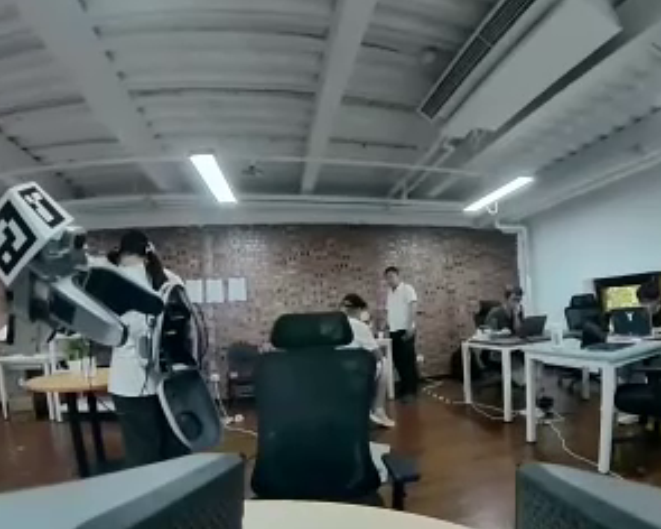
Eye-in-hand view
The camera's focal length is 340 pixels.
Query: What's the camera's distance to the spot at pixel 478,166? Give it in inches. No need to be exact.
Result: Approx. 153 inches.
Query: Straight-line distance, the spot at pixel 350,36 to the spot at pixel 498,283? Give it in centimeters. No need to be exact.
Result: Approx. 417 centimeters.
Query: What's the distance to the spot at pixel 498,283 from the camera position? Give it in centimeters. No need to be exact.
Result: Approx. 474 centimeters.
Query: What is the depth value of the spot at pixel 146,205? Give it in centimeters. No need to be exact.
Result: Approx. 417 centimeters.
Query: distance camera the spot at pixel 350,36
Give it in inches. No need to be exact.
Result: Approx. 69 inches.
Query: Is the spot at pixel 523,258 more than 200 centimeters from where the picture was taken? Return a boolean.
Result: True
